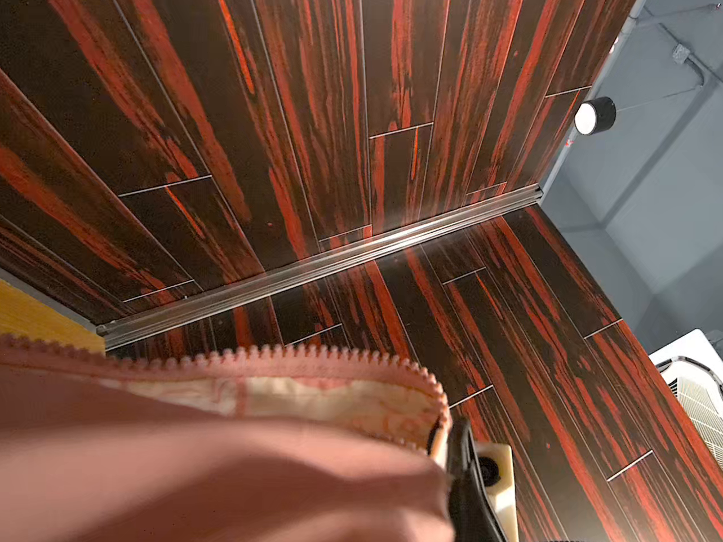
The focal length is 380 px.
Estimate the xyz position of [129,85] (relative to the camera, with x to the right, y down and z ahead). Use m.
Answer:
(-0.229, -0.177, 0.453)

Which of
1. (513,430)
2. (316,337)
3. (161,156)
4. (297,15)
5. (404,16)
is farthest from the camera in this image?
(316,337)

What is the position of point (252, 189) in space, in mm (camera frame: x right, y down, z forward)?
(-155, -113, 619)

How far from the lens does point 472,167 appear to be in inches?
29.50

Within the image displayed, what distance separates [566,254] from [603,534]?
526 millimetres

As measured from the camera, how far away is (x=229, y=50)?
1.470 feet

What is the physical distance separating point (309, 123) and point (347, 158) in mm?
91

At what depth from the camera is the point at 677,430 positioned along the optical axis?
61.8cm

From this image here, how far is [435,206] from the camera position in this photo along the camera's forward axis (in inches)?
32.29

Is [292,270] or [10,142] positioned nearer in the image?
[10,142]

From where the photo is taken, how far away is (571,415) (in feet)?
2.133

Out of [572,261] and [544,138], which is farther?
[572,261]

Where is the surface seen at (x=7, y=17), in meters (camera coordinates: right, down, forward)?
(-0.283, -0.195, 0.388)

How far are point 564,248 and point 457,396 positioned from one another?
16.77 inches

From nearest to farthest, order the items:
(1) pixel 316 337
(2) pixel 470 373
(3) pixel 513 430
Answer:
(3) pixel 513 430 < (2) pixel 470 373 < (1) pixel 316 337

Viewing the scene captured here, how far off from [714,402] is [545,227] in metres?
1.752

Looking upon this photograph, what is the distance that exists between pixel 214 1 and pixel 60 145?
228mm

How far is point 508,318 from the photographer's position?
752mm

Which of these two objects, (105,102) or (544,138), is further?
(544,138)

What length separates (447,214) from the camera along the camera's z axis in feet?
2.819

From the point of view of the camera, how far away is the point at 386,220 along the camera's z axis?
803mm

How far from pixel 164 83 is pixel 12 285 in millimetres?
352

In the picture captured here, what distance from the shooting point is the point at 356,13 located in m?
0.447
